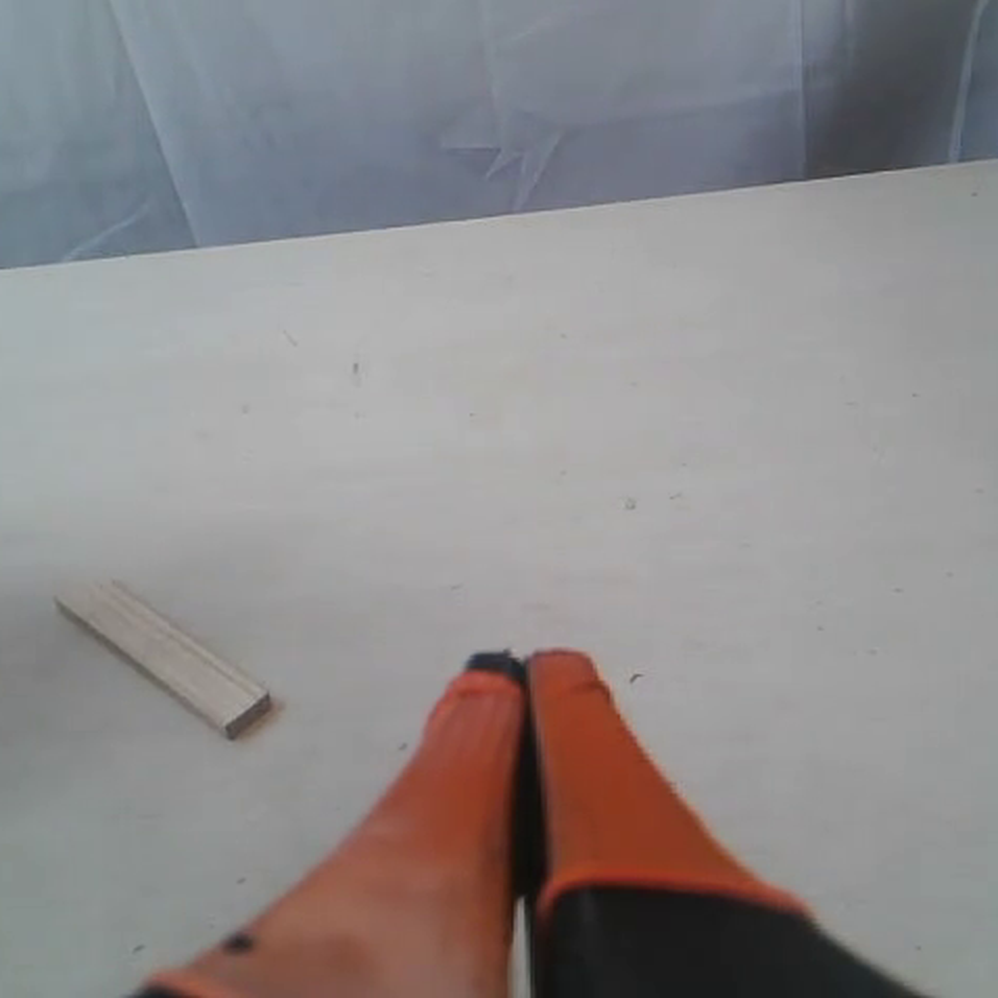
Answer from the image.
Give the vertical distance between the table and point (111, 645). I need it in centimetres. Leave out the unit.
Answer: 0.0
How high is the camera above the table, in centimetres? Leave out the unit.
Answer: 26.5
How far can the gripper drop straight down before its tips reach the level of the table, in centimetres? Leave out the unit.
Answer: 16.8
